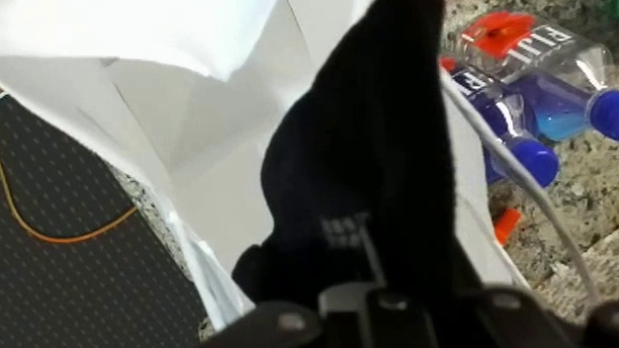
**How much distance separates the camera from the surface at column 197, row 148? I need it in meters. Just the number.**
0.550

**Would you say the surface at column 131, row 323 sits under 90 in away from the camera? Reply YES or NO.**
YES

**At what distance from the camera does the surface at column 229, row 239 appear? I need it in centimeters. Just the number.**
44.7

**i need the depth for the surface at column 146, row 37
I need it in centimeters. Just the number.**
21.3

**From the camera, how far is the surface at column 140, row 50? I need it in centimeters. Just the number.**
20.6

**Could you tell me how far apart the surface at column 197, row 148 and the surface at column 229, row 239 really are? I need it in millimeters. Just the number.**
125

